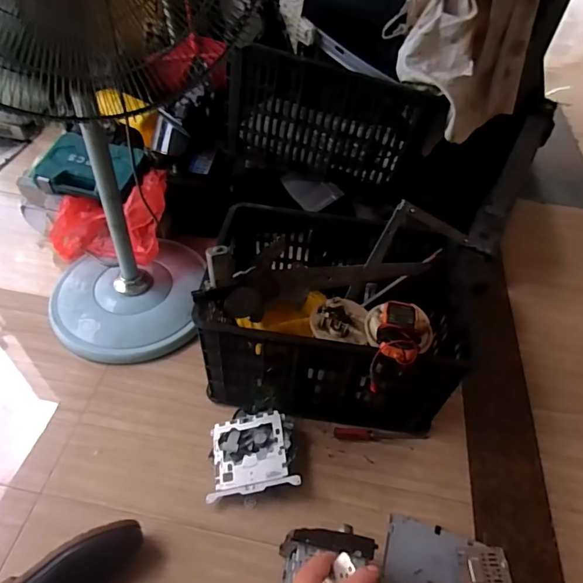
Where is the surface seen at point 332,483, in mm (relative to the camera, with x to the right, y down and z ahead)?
(81, 376, 874)

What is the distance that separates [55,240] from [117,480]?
0.636 metres

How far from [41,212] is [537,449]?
1.418 meters

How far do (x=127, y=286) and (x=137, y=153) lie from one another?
1.344ft

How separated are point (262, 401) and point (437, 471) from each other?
38.7cm

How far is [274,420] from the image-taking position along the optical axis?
2.889 ft

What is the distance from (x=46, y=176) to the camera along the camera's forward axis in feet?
4.011

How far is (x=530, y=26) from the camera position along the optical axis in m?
1.000

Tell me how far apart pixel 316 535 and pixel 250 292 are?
41.0 cm

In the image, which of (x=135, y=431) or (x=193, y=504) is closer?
(x=193, y=504)

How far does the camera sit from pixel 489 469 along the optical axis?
3.035 feet

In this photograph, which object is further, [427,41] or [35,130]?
[35,130]

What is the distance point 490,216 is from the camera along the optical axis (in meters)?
1.267

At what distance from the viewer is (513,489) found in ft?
2.963

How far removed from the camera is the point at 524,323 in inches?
47.61

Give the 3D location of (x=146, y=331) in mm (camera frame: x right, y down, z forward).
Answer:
(-344, 95, 1060)

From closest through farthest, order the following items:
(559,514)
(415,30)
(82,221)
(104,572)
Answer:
(104,572) → (559,514) → (415,30) → (82,221)

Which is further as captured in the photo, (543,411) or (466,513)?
(543,411)

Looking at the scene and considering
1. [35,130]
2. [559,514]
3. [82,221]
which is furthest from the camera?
[35,130]

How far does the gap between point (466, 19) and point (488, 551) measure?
1.058 metres

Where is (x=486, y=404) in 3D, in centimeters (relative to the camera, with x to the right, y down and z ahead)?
(44.6, 25.9, 102.1)

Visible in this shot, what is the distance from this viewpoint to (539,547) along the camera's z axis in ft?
2.732

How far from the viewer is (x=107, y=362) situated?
1.006m
